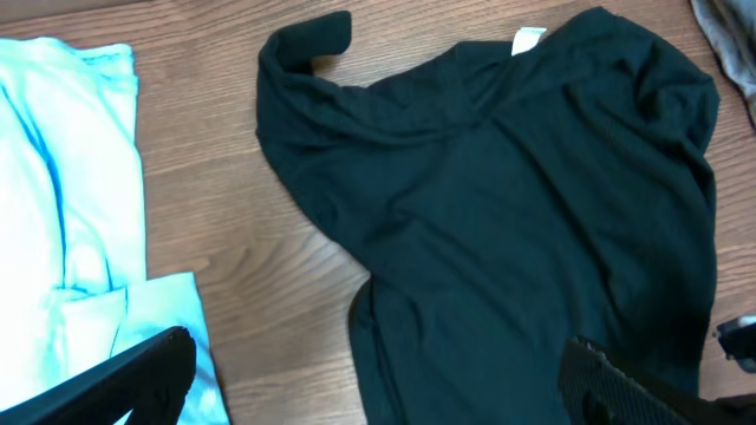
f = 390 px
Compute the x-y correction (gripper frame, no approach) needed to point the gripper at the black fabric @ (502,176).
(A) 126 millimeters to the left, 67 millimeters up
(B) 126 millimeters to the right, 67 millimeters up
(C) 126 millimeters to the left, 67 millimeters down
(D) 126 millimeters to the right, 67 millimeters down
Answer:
(D) 126 millimeters to the right, 67 millimeters down
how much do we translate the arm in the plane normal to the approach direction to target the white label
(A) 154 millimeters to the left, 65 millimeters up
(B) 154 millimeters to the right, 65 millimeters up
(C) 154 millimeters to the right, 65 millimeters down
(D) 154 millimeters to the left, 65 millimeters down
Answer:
(B) 154 millimeters to the right, 65 millimeters up
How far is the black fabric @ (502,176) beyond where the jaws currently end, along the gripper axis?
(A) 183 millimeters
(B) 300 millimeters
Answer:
(B) 300 millimeters
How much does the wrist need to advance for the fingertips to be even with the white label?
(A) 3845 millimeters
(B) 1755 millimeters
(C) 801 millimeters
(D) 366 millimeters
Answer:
(D) 366 millimeters
